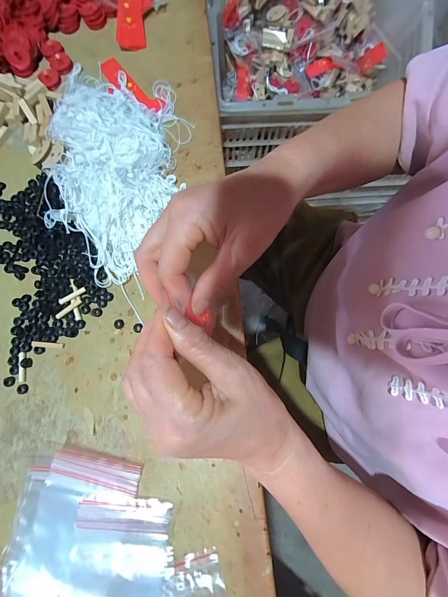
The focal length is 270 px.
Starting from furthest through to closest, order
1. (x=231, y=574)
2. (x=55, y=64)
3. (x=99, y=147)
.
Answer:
(x=55, y=64) > (x=99, y=147) > (x=231, y=574)

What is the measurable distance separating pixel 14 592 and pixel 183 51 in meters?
0.616

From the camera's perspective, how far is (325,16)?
0.457m

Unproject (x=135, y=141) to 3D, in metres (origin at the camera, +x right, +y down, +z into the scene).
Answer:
(-0.101, -0.179, 0.308)

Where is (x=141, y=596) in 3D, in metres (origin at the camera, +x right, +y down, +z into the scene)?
(-0.072, 0.258, 0.234)

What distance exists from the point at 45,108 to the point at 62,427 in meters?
0.382

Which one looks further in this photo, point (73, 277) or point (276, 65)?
point (276, 65)

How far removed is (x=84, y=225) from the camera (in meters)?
0.292

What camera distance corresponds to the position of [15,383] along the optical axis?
0.910 feet

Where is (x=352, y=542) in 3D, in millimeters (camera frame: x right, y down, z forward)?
(95, 179, 198)

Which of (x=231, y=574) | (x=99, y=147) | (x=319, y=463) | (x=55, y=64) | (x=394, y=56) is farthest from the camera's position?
(x=394, y=56)

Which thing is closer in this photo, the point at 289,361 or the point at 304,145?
the point at 304,145

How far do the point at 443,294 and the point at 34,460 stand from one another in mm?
385

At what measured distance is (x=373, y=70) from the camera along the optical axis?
50.6cm

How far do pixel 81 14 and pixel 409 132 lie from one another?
0.456m

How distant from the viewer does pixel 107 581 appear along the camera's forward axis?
9.28 inches

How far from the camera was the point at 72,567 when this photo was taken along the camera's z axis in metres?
0.237

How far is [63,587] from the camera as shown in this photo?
23.5 centimetres

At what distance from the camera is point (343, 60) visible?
0.512m

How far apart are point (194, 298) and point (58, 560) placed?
0.879ft

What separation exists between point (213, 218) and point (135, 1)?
404mm

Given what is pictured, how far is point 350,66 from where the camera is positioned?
1.710ft

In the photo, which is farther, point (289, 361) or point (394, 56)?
point (394, 56)
